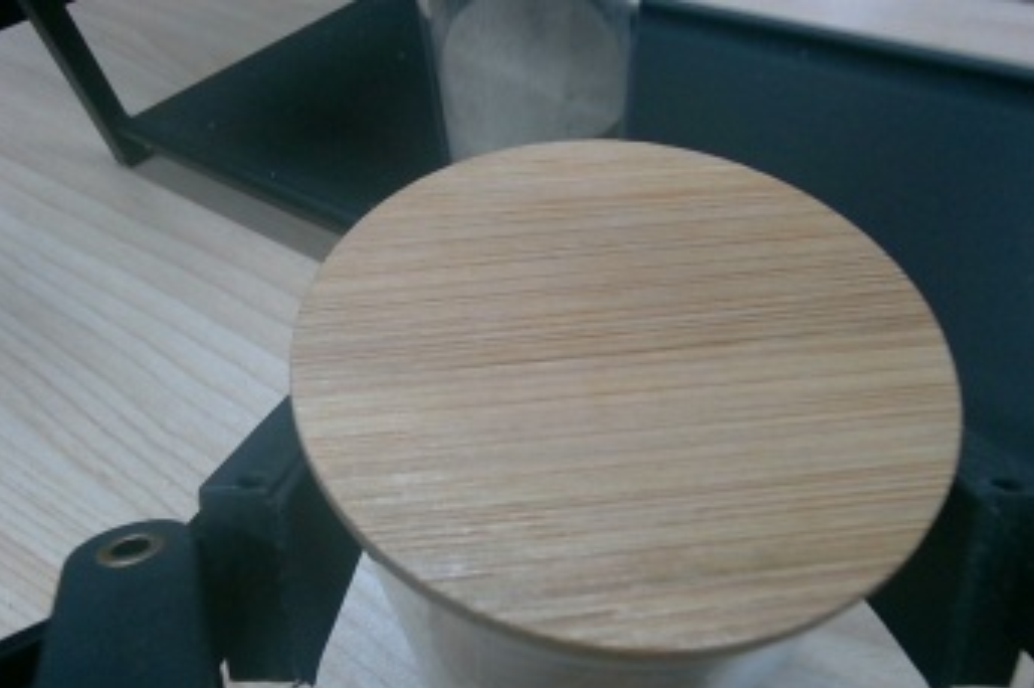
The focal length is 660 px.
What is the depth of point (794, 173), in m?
0.203
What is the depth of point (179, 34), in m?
0.305
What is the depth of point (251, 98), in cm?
24.5
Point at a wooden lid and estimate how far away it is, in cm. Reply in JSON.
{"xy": [628, 399], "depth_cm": 6.5}
